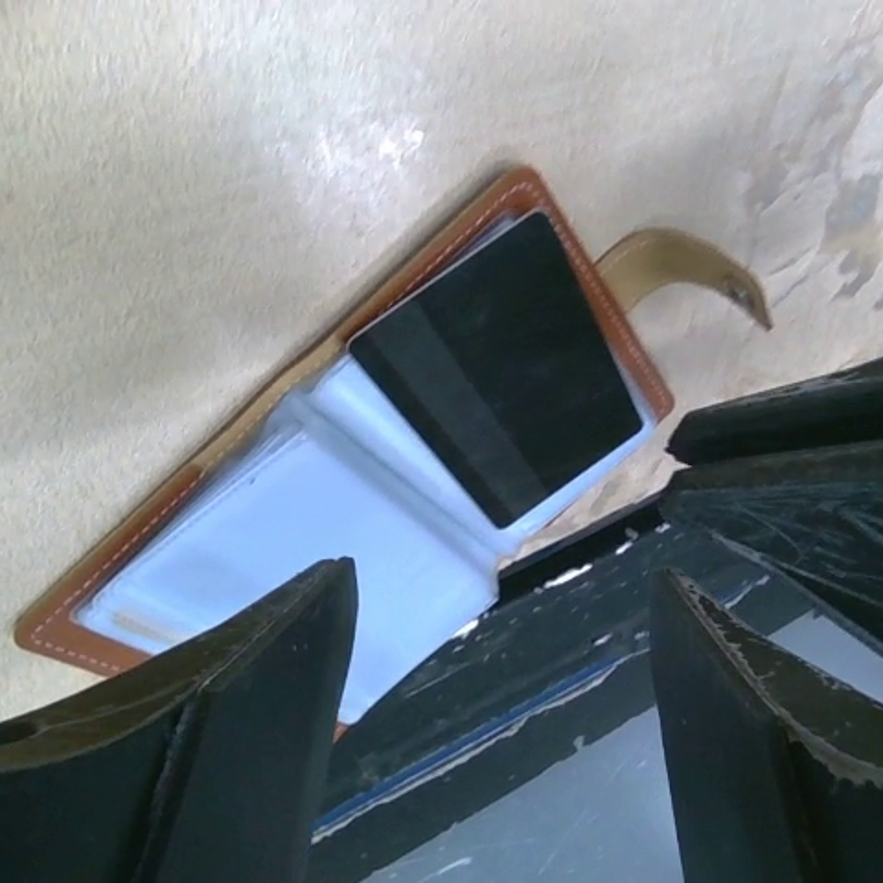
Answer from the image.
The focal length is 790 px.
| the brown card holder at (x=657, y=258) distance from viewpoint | 0.218 metres |
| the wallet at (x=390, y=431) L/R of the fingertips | Left |
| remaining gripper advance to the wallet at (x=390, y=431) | 0.050 metres |
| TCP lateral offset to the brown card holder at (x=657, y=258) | 0.040 metres to the right |
